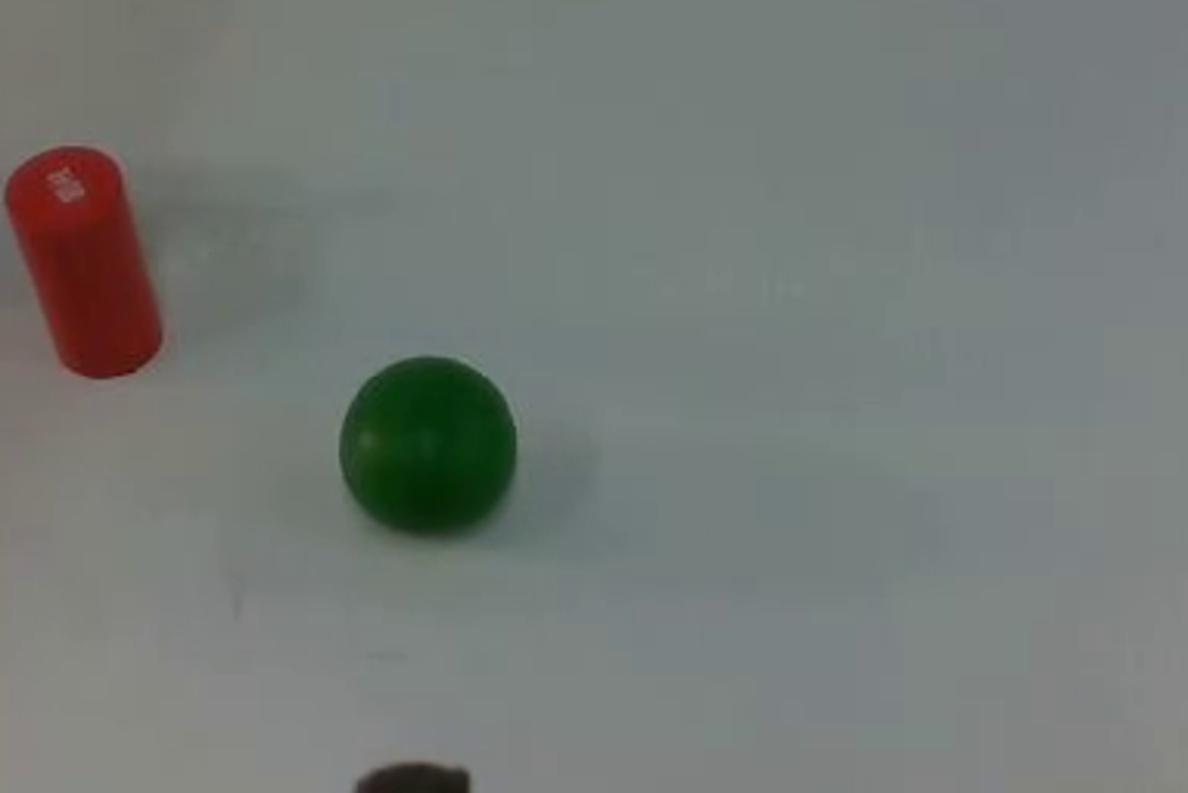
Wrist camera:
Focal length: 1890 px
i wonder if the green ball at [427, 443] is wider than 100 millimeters No
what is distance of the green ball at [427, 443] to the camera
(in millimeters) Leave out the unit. 448
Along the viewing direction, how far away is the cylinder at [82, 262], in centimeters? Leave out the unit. 47.1
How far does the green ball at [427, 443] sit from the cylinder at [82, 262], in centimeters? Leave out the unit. 10.0
